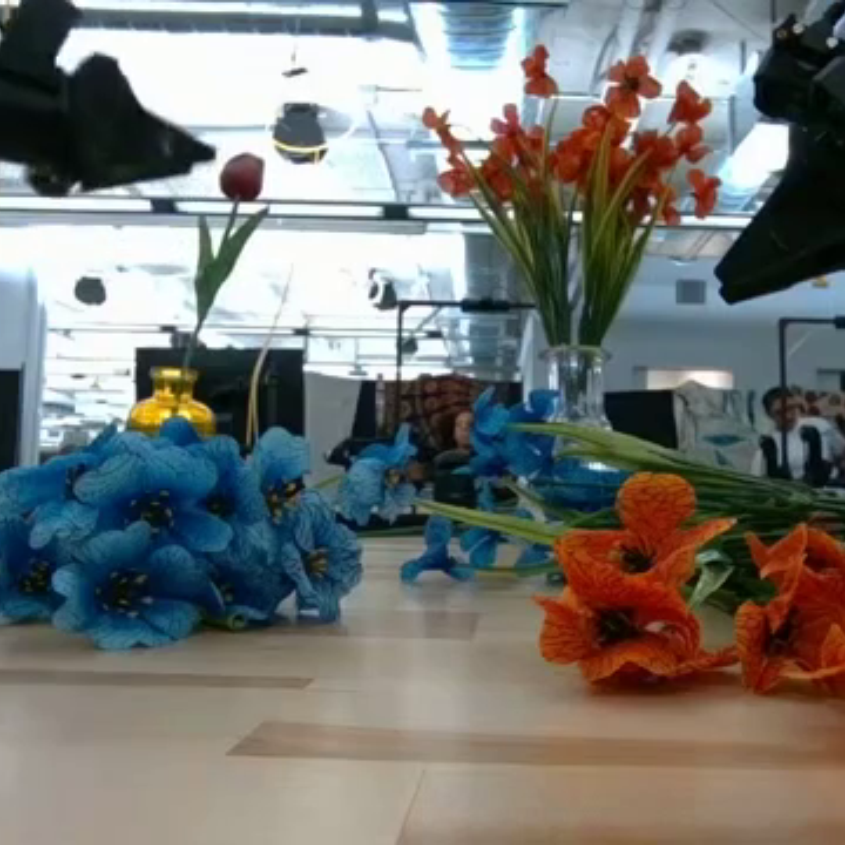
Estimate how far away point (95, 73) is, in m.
0.435
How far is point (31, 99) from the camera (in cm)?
47.2
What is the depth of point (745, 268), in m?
0.390
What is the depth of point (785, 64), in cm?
39.6
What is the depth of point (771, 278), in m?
0.442
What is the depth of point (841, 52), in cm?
32.6
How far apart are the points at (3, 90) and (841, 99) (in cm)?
47.1
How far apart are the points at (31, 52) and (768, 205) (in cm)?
44.7
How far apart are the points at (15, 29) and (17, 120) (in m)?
0.055
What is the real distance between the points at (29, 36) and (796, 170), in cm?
46.0
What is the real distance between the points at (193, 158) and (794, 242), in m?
0.400
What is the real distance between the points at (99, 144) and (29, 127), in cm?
7.3
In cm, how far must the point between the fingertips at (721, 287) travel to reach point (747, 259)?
3.7
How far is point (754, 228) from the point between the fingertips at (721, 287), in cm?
4.6
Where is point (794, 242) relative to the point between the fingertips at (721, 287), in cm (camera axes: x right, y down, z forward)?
2.2, -1.3, -4.8
